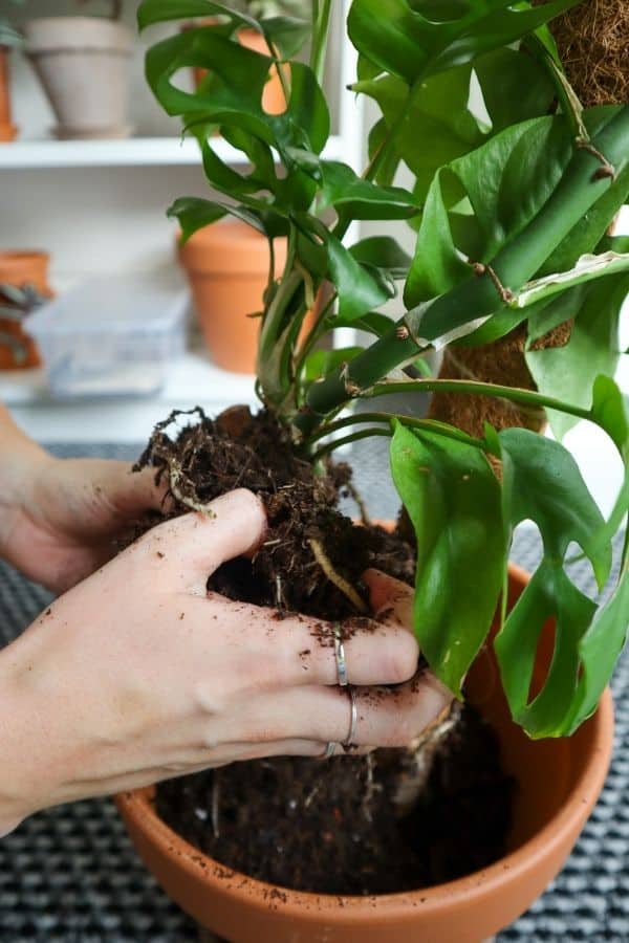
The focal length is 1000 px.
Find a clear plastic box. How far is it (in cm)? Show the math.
Location: (111, 336)
Opposite edges: (42, 357), (185, 311)
Size in pixels = √((185 - 42)² + (357 - 311)²) = 150 px
True size ≈ 14.2 cm
Distance = focal length · true size / size in pixels = 1000 · 14.2 / 150 = 94.7 cm
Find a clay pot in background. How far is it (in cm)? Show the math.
Location: (230, 288)
Opposite edges: (228, 220), (235, 372)
Size in pixels = √((235 - 228)² + (372 - 220)²) = 152 px
True size ≈ 13.7 cm
Distance = focal length · true size / size in pixels = 1000 · 13.7 / 152 = 90.1 cm
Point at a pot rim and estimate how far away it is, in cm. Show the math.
Location: (405, 898)
Opposite edges: (178, 864), (589, 810)
Size in pixels = √((589 - 178)² + (864 - 810)²) = 415 px
True size ≈ 16.3 cm
Distance = focal length · true size / size in pixels = 1000 · 16.3 / 415 = 39.3 cm
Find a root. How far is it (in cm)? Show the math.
Location: (425, 759)
Opposite edges: (397, 813), (454, 701)
Size in pixels = √((454 - 397)² + (813 - 701)²) = 126 px
True size ≈ 6.2 cm
Distance = focal length · true size / size in pixels = 1000 · 6.2 / 126 = 49.2 cm
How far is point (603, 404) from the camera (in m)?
0.349
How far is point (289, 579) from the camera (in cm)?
41.4
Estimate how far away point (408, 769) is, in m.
0.490
